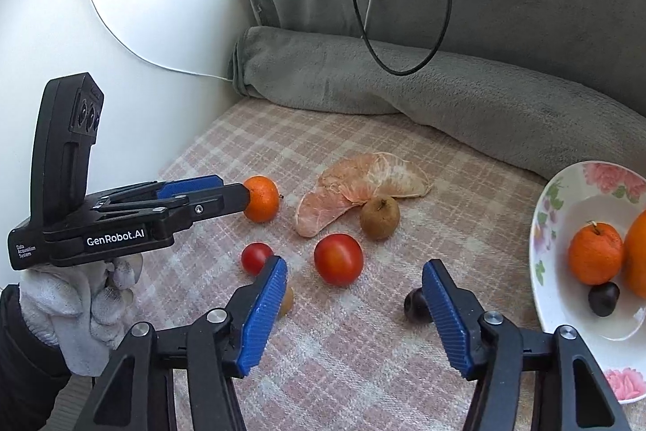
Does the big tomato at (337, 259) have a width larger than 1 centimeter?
Yes.
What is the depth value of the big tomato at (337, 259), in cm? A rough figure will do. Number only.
16
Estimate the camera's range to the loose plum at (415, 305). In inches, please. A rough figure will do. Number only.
5
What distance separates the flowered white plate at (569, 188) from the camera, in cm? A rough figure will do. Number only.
15
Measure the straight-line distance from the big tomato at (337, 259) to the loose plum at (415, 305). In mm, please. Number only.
53
